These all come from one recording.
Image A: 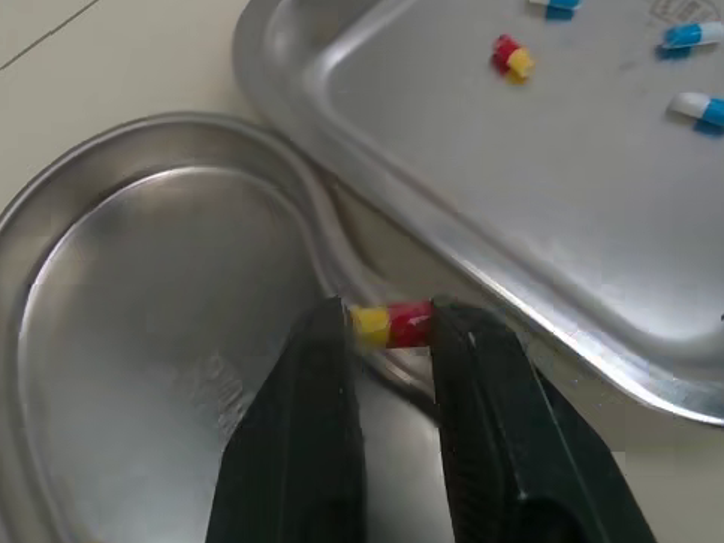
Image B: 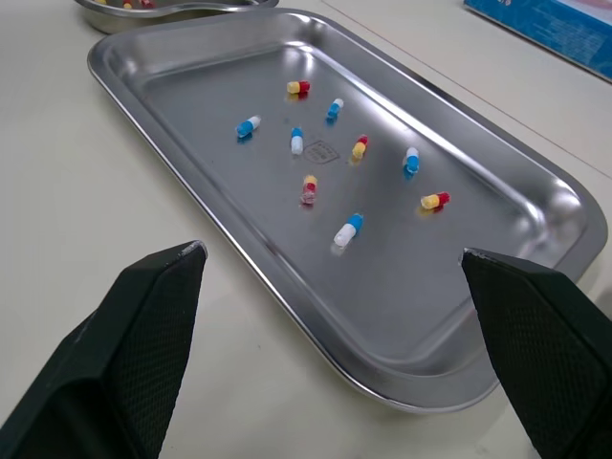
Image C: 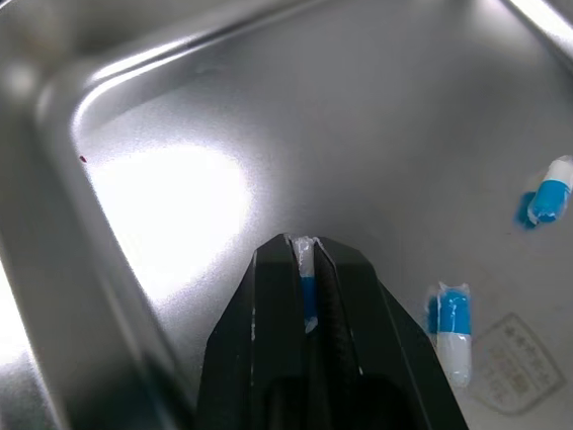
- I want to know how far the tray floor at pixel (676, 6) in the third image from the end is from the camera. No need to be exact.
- About 224 mm
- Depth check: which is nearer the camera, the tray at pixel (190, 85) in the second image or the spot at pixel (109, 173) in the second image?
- The spot at pixel (109, 173) in the second image
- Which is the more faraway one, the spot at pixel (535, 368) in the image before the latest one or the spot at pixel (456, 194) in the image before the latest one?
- The spot at pixel (456, 194) in the image before the latest one
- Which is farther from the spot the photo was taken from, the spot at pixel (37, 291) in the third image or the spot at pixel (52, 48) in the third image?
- The spot at pixel (52, 48) in the third image
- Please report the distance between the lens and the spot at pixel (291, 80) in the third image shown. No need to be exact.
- About 134 mm
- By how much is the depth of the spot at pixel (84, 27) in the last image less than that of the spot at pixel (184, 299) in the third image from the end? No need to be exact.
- 51 mm
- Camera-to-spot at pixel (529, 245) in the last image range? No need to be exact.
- About 121 mm
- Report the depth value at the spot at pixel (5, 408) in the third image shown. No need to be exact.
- About 68 mm
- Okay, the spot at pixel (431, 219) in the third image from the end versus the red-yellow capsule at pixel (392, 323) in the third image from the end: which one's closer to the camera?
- The red-yellow capsule at pixel (392, 323) in the third image from the end
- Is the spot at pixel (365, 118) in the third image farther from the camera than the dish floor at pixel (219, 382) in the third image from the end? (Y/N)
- N
